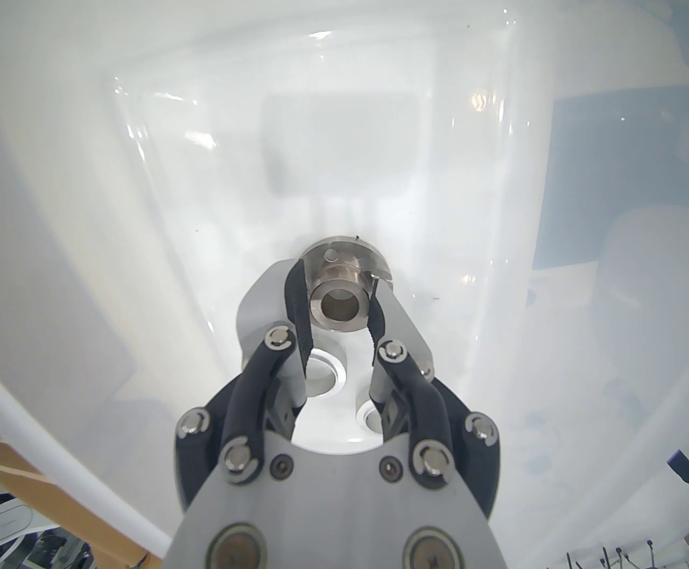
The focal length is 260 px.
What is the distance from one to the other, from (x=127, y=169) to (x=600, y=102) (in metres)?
0.225

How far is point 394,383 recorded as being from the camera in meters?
0.080

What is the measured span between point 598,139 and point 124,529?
27.4 centimetres

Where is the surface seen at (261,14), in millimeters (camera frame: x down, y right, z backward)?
(-110, -30, -96)

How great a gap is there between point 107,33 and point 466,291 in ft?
0.709

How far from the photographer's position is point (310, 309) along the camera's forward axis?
0.131 meters

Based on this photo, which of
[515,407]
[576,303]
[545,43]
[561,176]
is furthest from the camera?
[515,407]

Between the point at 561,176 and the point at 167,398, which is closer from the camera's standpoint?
the point at 561,176

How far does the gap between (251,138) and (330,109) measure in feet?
0.127

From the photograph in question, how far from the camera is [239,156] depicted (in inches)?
4.79

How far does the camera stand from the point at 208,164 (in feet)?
0.407

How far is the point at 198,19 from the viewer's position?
3.84 inches

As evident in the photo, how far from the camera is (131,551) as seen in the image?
336 mm

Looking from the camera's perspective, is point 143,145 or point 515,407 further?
point 515,407

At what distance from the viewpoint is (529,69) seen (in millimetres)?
97

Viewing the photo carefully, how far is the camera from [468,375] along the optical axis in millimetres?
179

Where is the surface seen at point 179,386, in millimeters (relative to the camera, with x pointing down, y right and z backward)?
(79, -126, -203)
